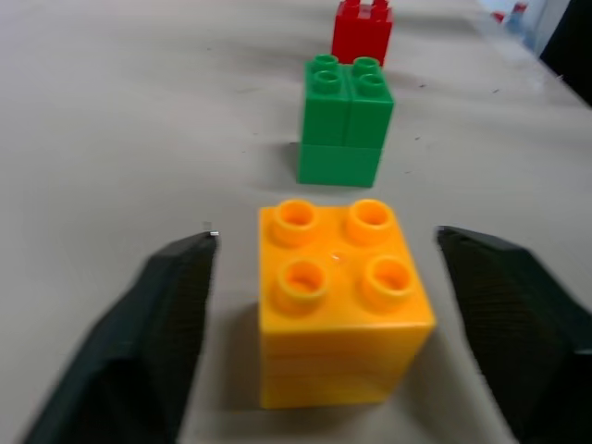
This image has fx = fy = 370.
Operator: Estimate the distance from the camera to the yellow-orange cube near (346,316). Roughly is fine. Tell me briefly.
Robot: 3 in, roughly.
Operator: How long is the yellow-orange cube near (346,316) in actual size? Roughly is fine. Tell me briefly.
Robot: Probably 2 in.
Operator: check: width of the yellow-orange cube near (346,316) < 0.6 in? Answer yes or no.
Robot: no
